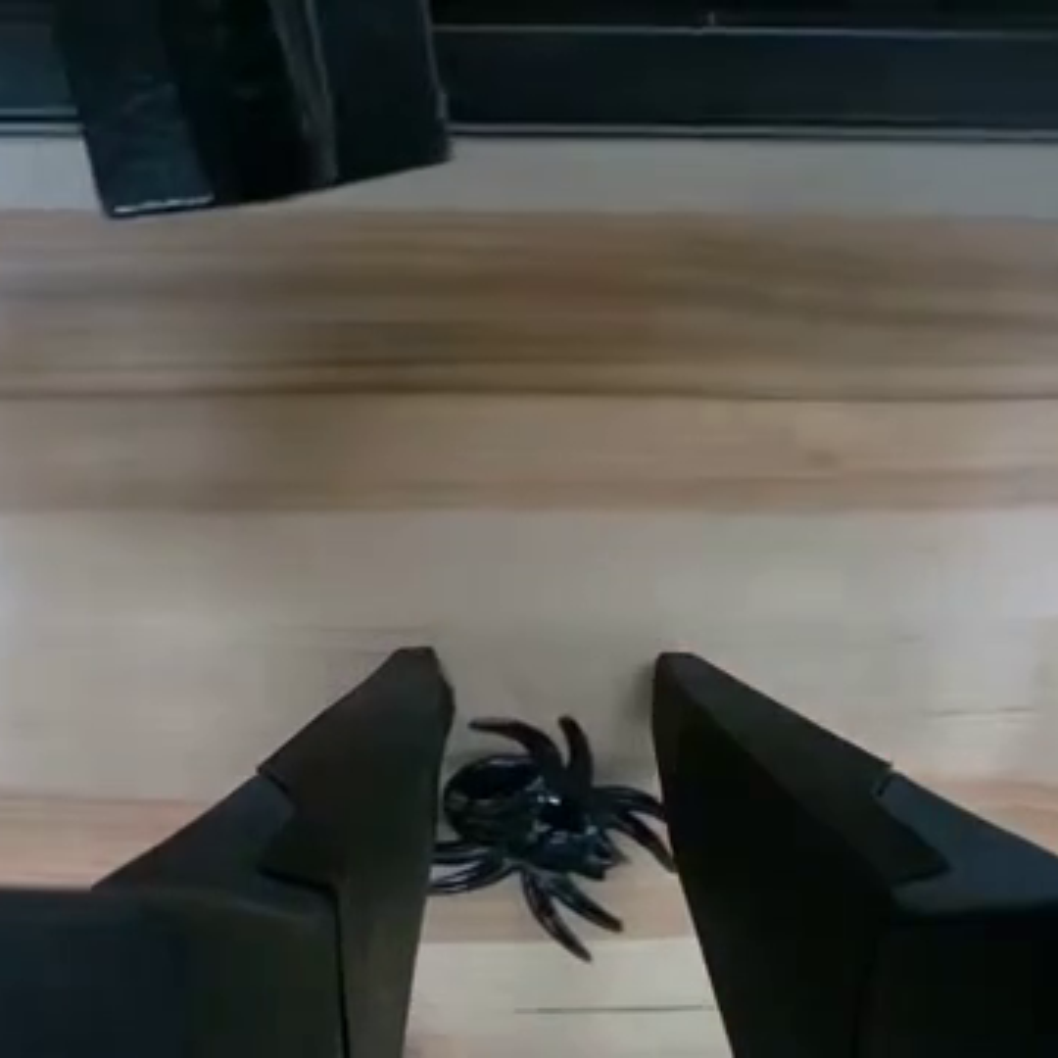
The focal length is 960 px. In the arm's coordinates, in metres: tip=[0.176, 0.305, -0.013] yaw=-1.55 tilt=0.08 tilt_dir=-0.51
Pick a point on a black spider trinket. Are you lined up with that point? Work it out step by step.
Black spider trinket: at (536, 827)
Spot straight below the gripper: (561, 702)
Gap right in the picture ≈ -0.003 m
Gap up in the picture ≈ -0.013 m
Picture right, in the arm's axes = (cos(yaw), sin(yaw)) = (cos(-1.55), sin(-1.55)) = (0.021, -1.000)
Picture up, in the arm's axes = (-sin(yaw), cos(yaw)) = (1.000, 0.021)
Move = gap right · picture right + gap up · picture up = -0.003 · (0.021, -1.000) + (-0.013) · (1.000, 0.021) = (-0.013, 0.003) m
Goal = tip + move = (0.176, 0.305) + (-0.013, 0.003) = (0.163, 0.308) m
Distance to move = √((-0.013)² + 0.003²) = 0.013 m
Lined up (within 0.02 m)? 0.013 < 0.02, so yes
